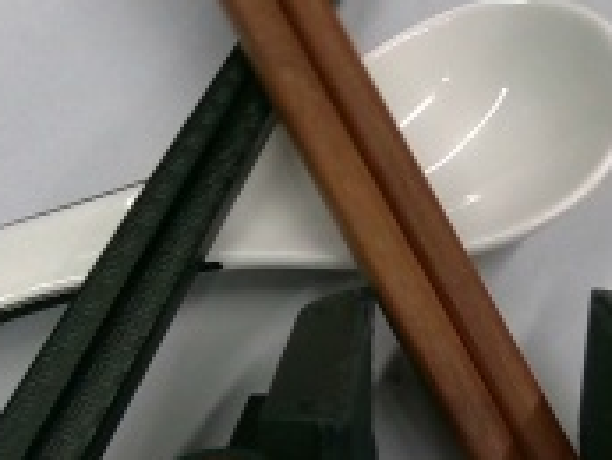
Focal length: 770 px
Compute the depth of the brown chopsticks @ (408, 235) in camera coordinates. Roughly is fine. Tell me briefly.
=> Somewhere near 0.09 metres.
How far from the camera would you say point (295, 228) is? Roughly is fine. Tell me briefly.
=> Approximately 0.11 metres.
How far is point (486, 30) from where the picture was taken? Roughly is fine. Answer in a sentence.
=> That's 0.12 metres.
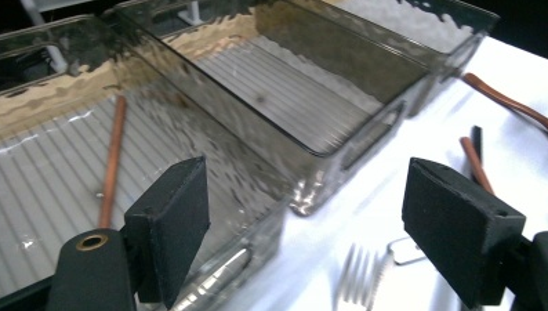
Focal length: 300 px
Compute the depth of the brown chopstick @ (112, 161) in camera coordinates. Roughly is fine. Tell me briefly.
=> Somewhere near 0.25 metres.
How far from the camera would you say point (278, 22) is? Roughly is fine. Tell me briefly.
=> Approximately 0.37 metres.
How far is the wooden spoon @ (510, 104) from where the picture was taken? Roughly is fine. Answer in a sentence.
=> That's 0.35 metres.
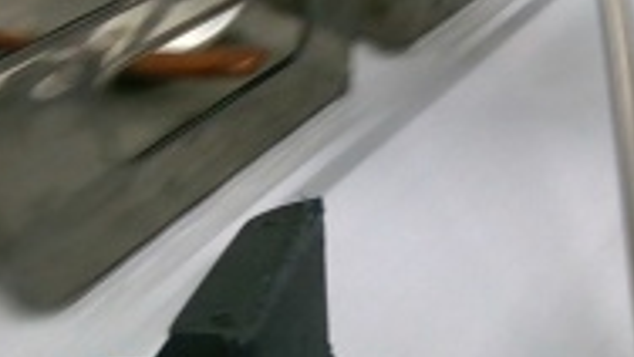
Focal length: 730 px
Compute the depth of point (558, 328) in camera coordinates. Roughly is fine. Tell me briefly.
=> Somewhere near 0.20 metres.
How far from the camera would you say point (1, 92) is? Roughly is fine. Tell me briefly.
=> Approximately 0.17 metres.
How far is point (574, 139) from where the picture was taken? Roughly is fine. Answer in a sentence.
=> That's 0.27 metres.
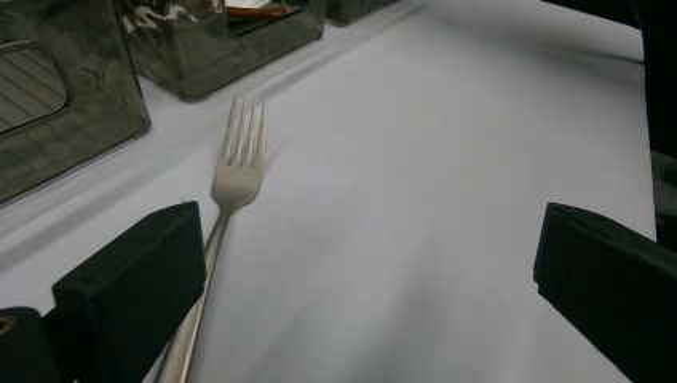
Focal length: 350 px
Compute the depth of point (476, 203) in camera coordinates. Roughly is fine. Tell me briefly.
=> Somewhere near 0.19 metres.
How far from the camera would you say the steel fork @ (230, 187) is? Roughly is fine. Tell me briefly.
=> Approximately 0.17 metres.
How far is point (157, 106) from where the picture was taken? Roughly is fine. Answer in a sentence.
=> That's 0.21 metres.
